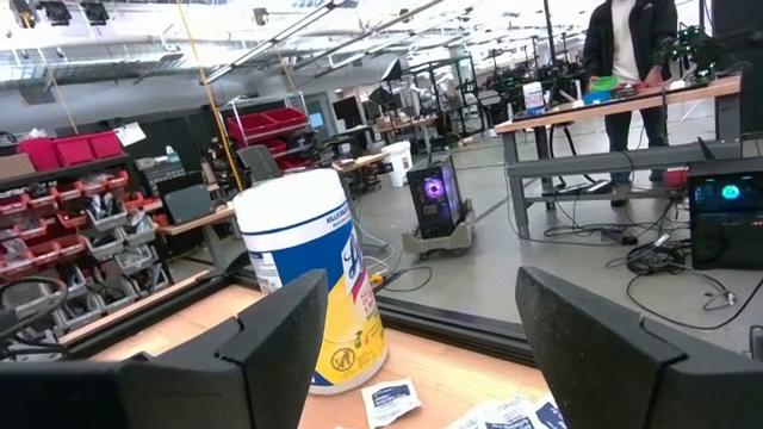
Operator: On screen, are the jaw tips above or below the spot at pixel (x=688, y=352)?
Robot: Above.
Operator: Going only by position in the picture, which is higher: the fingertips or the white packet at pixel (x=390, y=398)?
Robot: The fingertips.
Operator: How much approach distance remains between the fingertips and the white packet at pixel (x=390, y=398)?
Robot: ~18.8 centimeters.
